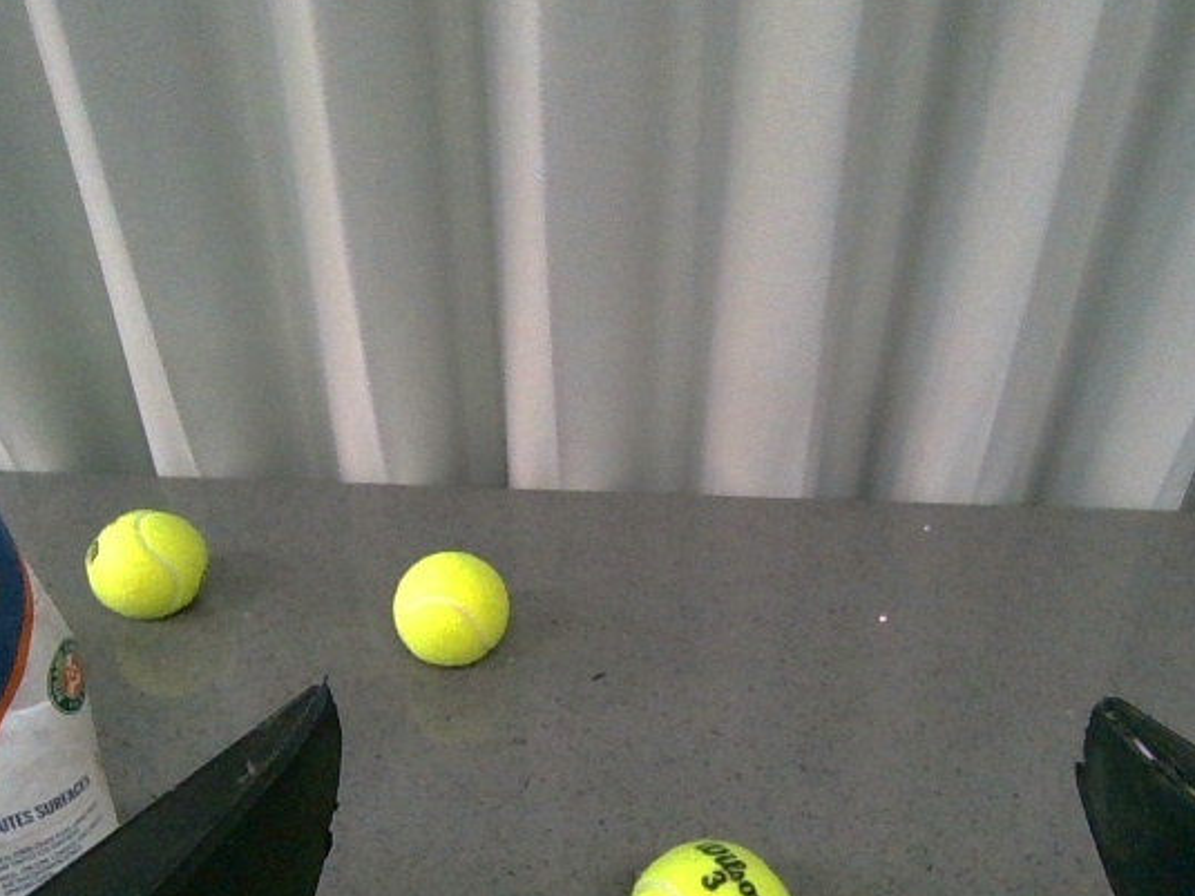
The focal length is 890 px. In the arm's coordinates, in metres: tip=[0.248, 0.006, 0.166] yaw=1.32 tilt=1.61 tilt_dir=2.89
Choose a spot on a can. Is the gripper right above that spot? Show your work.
Can: pixel (10, 798)
Where the gripper would land: below the image
Gap right in the image: about -0.210 m
Gap up in the image: about 0.131 m
Image right, in the arm's axes = (cos(yaw), sin(yaw)) = (cos(1.32), sin(1.32)) = (0.248, 0.969)
Image up, in the arm's axes = (-sin(yaw), cos(yaw)) = (-0.969, 0.248)
Move = gap right * image right + gap up * image up = -0.210 * (0.248, 0.969) + 0.131 * (-0.969, 0.248) = (-0.179, -0.171) m
Goal = tip + move = (0.248, 0.006) + (-0.179, -0.171) = (0.069, -0.165) m
Length of the move = sqrt((-0.179)^2 + (-0.171)^2) = 0.248 m
Lined up (within 0.02 m)? 0.248 >= 0.02, so no
